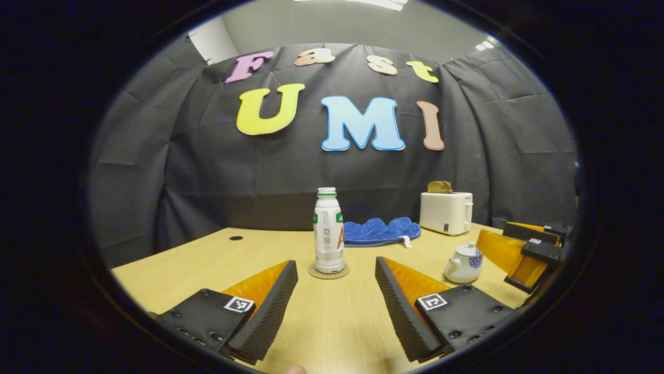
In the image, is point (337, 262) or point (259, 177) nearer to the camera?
point (337, 262)

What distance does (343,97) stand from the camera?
68.4 cm

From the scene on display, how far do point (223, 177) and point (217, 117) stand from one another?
0.410 meters

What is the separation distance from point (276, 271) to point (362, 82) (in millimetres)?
935

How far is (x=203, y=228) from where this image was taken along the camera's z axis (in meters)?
0.651

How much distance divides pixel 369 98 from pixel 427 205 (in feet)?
2.049

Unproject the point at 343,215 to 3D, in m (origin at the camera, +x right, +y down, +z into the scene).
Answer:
(0.044, 0.121, 0.666)

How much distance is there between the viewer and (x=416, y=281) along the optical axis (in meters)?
0.090

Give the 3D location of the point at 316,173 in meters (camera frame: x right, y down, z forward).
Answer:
(-0.066, -0.076, 0.669)

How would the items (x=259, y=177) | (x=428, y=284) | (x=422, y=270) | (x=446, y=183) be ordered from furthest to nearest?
(x=259, y=177) → (x=446, y=183) → (x=422, y=270) → (x=428, y=284)

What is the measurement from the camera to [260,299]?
2.90 inches

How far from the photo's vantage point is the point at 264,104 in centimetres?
67.7

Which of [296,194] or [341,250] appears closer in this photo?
[341,250]

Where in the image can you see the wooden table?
[332, 322]

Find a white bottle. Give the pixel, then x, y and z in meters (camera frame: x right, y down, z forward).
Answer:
(328, 233), at (-0.008, 0.096, 0.310)

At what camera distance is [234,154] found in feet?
2.184

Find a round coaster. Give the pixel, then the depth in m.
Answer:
(331, 276), 0.303 m

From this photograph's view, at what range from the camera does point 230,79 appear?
685 mm

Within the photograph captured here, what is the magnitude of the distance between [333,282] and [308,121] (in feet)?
2.265

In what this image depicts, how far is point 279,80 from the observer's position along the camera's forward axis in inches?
26.97
